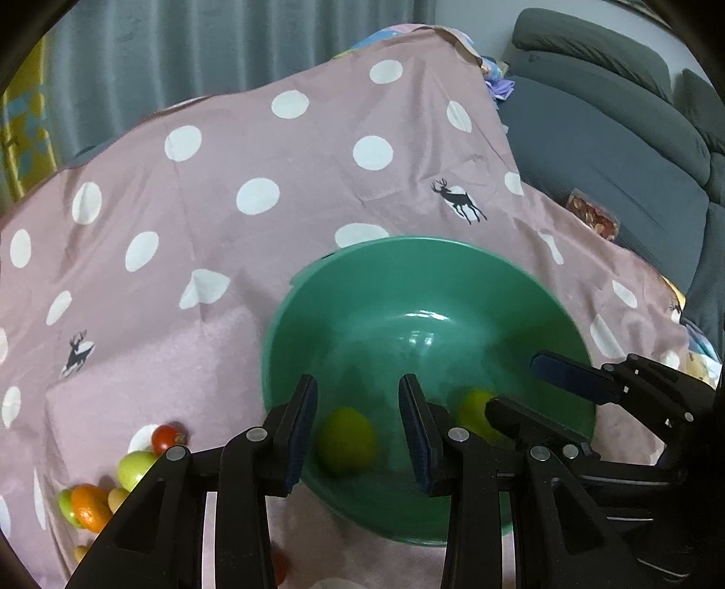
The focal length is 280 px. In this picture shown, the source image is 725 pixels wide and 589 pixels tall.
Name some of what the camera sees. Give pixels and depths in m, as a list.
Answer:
- glossy green plastic bowl (362,290): 0.218 m

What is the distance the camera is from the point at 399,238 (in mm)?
209

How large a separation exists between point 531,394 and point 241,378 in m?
0.22

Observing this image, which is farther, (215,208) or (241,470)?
(215,208)

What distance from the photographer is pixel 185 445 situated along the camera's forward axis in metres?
0.17

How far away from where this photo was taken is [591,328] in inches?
10.30

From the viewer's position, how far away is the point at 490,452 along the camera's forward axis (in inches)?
2.59

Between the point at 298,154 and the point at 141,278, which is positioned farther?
the point at 298,154

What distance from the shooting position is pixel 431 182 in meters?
0.41

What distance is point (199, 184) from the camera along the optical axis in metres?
0.36

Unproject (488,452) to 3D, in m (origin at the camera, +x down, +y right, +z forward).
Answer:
(0.041, 0.037, 0.066)

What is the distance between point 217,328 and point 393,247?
0.16m

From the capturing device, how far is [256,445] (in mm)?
71

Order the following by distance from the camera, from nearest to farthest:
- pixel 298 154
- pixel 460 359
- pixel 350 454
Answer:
pixel 350 454
pixel 460 359
pixel 298 154

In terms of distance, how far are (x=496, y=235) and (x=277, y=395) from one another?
0.39 meters

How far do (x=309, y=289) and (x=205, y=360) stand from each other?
0.363 feet

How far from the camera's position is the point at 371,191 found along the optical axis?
1.328ft

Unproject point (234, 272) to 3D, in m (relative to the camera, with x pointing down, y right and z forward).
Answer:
(-0.042, -0.143, 0.293)
